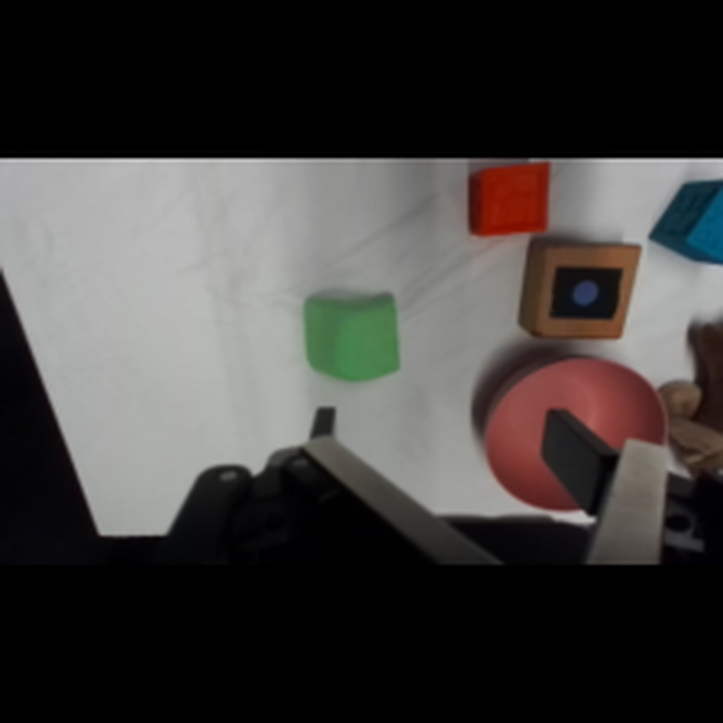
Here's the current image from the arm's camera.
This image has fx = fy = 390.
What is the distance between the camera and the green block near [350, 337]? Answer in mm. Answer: 386
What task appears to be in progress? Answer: A gripper appears to be positioned over a tabletop to manipulate the small objects on it, although the exact task is not evident.
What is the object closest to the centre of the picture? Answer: A green block.
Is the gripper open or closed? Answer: The gripper is open, with its two fingers spread apart.
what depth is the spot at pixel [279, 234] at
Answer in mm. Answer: 399
